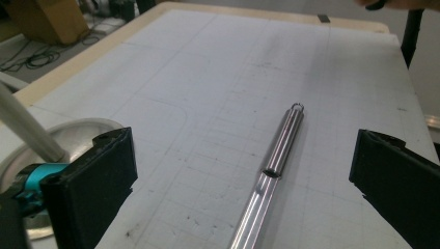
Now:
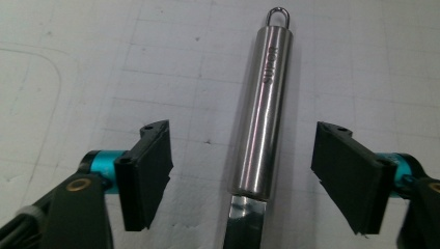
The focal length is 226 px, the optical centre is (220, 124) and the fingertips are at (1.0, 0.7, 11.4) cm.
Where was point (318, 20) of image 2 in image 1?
[320, 111]
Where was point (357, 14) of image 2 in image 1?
[344, 112]
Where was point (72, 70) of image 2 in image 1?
[192, 114]
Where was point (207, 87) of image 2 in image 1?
[256, 131]
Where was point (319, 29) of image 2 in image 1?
[320, 116]
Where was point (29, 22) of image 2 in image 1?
[177, 93]
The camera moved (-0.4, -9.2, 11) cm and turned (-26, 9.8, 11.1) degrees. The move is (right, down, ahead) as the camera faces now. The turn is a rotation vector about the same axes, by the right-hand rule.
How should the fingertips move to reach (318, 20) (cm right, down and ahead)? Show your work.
In image 1: (320, 111)
Lens distortion: small
With the camera's turn undone = (320, 111) rotated by (26, -9.8, -11.1) degrees = (273, -16)
Parallax in x = 273 − 318 = -45 px
Pixels from centre = 273 − 220 = 53 px
Depth = (focal length × move right − pixels from centre × move ahead) ÷ parallax = (226 × (-0.4) − 53 × 11) ÷ (-45) = (-90.4 − 583) ÷ (-45) = -673.4 ÷ (-45) = 15.0 cm
Right of the camera = (x − centre x) × depth ÷ focal length = (318 − 220) × 15.0 ÷ 226 = 6.5 cm
Down from the camera = (y − centre y) × depth ÷ focal length = (20 − 124) × 15.0 ÷ 226 = -6.9 cm
From the fingertips = (right, down, depth) − fingertips = (6.5, -6.9, 15.0) − (1.0, 0.7, 11.4) = (5.5, -7.6, 3.6) cm
Between the fingers? no
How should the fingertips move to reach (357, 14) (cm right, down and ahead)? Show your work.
In image 1: (344, 112)
Lens distortion: small
With the camera's turn undone = (344, 112) rotated by (26, -9.8, -11.1) degrees = (297, -19)
Parallax in x = 297 − 357 = -60 px
Pixels from centre = 297 − 220 = 77 px
Depth = (focal length × move right − pixels from centre × move ahead) ÷ parallax = (226 × (-0.4) − 77 × 11) ÷ (-60) = (-90.4 − 847) ÷ (-60) = -937.4 ÷ (-60) = 15.6 cm
Right of the camera ≈ 9.6 cm
Down from the camera ≈ -7.7 cm
From the fingertips = (right, down, depth) − fingertips = (9.6, -7.7, 15.6) − (1.0, 0.7, 11.4) = (8.6, -8.4, 4.2) cm
Between the fingers? no
